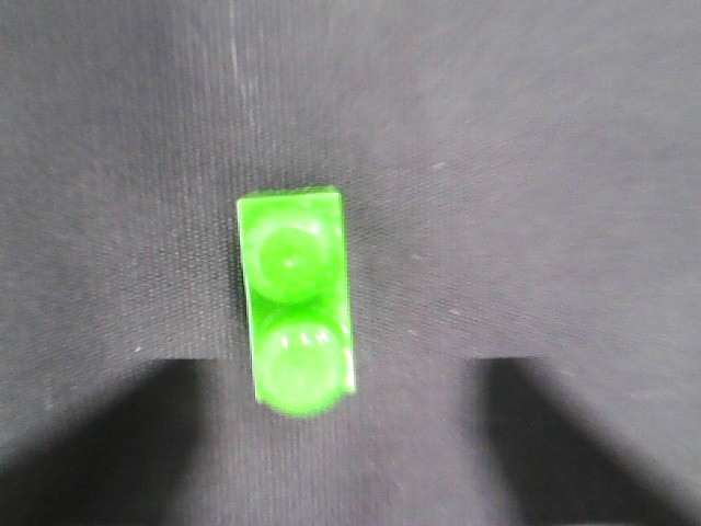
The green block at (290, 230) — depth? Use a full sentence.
The depth of the green block at (290, 230) is 15 cm.
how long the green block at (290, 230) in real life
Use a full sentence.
Measured along its longest side, the green block at (290, 230) is about 7 cm.
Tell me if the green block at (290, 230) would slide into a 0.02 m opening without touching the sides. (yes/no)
no
